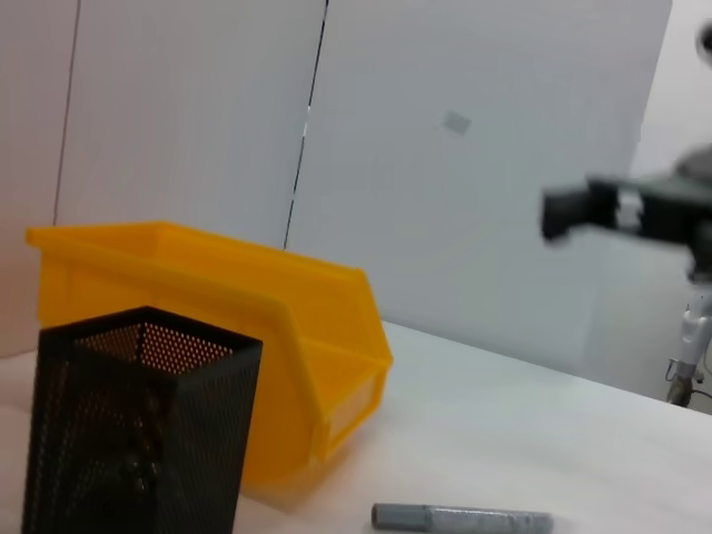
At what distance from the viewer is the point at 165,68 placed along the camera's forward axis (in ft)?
2.003

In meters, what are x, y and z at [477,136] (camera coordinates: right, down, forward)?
(0.154, -0.159, 0.807)

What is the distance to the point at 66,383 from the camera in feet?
0.926

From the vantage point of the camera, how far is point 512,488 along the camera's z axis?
0.469 meters

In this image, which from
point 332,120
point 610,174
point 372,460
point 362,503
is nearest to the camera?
point 362,503

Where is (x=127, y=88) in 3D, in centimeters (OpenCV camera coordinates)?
(-18.6, -15.3, 57.5)

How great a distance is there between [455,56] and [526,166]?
15.6 centimetres

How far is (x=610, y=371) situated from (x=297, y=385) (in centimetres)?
219.8

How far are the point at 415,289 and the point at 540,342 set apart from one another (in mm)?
161

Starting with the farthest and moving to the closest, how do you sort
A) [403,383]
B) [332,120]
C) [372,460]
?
[332,120] → [403,383] → [372,460]

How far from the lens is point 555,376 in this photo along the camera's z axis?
75.4cm

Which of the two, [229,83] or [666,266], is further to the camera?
[666,266]

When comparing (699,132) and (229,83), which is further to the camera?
(699,132)

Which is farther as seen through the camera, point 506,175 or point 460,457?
point 506,175

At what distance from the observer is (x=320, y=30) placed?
852 mm

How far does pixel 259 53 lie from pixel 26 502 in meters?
0.558

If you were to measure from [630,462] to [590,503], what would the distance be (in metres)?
0.108

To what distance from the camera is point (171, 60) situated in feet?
2.020

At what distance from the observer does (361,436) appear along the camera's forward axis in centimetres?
50.4

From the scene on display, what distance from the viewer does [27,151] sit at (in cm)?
50.0

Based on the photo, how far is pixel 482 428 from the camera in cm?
56.7

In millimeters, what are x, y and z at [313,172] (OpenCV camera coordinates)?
(-45, -125, 874)

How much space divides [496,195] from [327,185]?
0.700 feet
